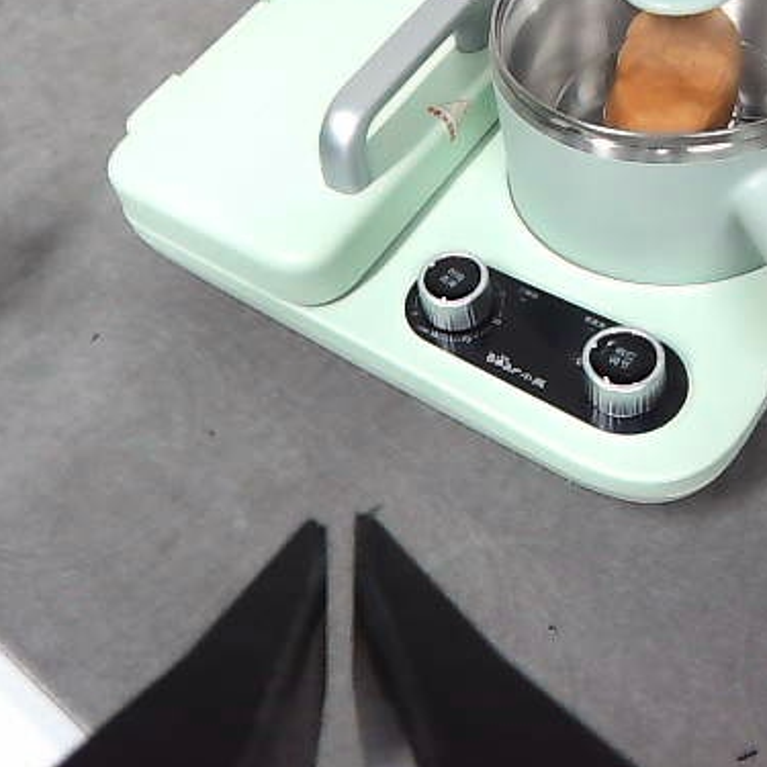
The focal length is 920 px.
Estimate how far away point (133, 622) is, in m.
0.442
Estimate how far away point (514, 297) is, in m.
0.427
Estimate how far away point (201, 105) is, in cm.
51.3
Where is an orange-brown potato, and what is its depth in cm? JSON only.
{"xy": [680, 64], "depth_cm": 37.8}
